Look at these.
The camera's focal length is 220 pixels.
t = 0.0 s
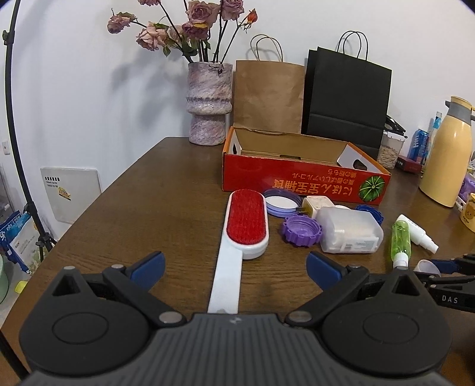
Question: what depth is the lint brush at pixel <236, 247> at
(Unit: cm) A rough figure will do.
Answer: Its depth is about 24 cm.

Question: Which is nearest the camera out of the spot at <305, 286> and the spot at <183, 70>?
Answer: Going with the spot at <305, 286>.

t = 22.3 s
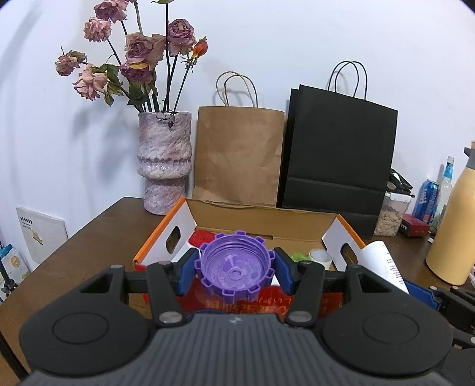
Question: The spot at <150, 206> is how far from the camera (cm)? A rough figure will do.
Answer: Roughly 51 cm.

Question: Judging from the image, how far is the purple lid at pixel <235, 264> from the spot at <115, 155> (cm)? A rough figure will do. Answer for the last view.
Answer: About 60 cm apart.

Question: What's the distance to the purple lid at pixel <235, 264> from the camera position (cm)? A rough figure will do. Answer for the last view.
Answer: The purple lid at pixel <235, 264> sits about 14 cm away.

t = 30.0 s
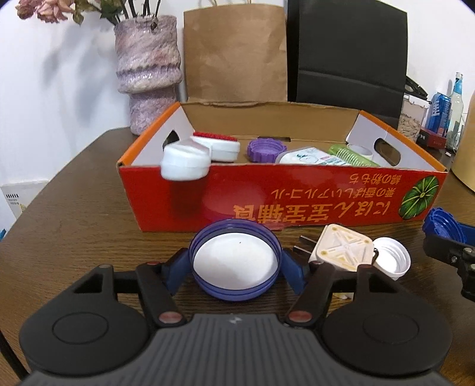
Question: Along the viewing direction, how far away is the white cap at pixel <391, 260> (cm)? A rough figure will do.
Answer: 14 cm.

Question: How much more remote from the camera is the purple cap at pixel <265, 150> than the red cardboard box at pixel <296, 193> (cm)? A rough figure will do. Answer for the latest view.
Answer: About 12 cm further away.

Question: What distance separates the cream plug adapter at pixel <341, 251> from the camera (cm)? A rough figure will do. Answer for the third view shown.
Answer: 14 cm, roughly.

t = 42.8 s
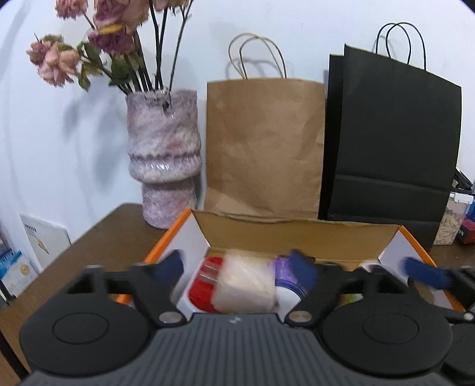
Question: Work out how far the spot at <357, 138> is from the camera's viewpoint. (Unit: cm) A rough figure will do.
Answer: That's 28 cm.

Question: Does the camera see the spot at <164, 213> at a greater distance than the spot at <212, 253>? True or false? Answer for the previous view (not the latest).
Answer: True

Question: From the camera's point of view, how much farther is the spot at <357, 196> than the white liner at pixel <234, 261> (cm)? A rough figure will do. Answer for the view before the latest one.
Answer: My estimate is 3 cm.

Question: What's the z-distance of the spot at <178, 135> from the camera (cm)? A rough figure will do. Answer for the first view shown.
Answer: Close to 73 cm.

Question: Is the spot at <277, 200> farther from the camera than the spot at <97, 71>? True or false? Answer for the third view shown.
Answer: False

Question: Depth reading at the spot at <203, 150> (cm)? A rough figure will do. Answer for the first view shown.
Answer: 58 cm or so.

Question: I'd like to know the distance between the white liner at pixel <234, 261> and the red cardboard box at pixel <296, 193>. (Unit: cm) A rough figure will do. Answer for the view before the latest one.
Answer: Looks like 7 cm.

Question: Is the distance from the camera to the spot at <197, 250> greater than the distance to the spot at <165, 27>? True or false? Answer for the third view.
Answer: False

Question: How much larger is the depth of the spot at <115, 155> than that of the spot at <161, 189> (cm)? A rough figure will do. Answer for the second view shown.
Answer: About 10 cm.

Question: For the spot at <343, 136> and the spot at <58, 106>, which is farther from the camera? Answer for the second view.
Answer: Probably the spot at <58, 106>.

